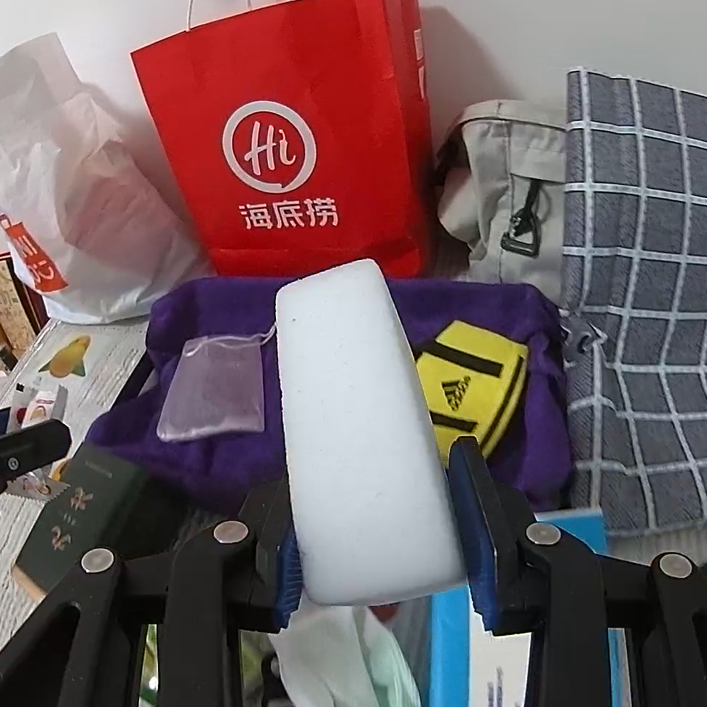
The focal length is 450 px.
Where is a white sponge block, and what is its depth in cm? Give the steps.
Pixel: (356, 421)
Edges: (285, 449), (431, 421)
Size in the image = √((431 - 285)² + (449 - 421)²) = 149 px
Actual size ≈ 3.5 cm
Distance = focal length · actual size / size in the image = 450 · 3.5 / 149 = 10.6 cm
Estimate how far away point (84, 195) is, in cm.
33.9
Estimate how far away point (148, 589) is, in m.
0.06
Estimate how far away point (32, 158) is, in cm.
28.7
